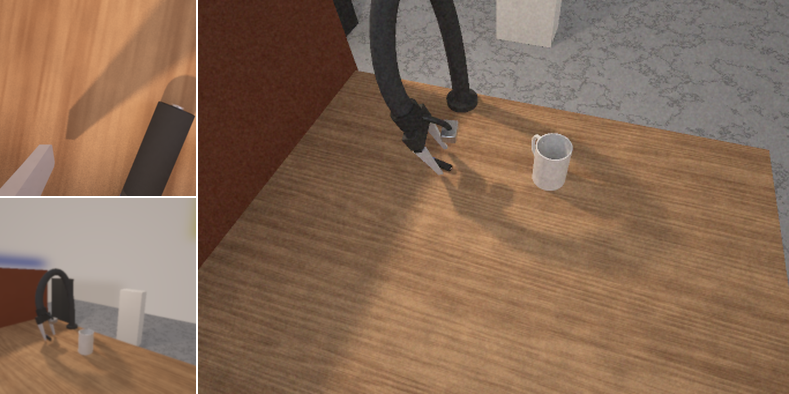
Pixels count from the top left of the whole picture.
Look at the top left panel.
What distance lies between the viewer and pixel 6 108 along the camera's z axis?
0.130 m

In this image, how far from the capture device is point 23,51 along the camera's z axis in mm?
126

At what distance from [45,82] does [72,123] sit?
2.7cm

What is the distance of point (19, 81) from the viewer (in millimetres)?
127

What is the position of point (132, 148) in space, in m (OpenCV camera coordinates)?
(0.018, 0.026, 0.114)

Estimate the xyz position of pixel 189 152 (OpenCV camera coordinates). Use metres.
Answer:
(0.047, 0.028, 0.108)

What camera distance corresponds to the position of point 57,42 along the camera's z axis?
12.2 centimetres

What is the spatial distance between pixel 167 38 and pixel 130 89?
0.032 meters

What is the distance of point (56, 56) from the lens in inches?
4.81

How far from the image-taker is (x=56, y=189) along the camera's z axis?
4.91 inches

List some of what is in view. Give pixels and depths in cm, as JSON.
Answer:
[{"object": "battery", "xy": [158, 151], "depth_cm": 9.4}]

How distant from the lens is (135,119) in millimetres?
113

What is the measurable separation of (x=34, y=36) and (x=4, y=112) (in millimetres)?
45

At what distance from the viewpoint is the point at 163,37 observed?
109mm

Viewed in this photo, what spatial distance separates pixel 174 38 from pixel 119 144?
6.2 centimetres
